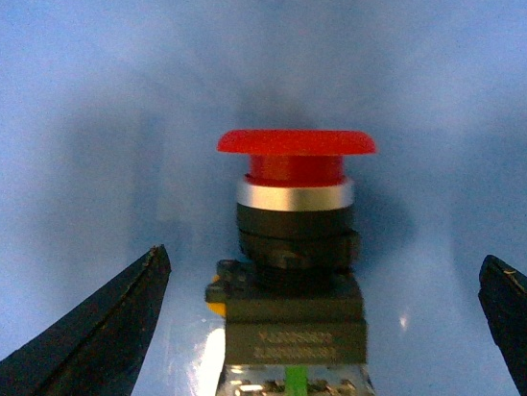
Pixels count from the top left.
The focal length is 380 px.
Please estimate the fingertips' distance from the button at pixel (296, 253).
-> 12 mm
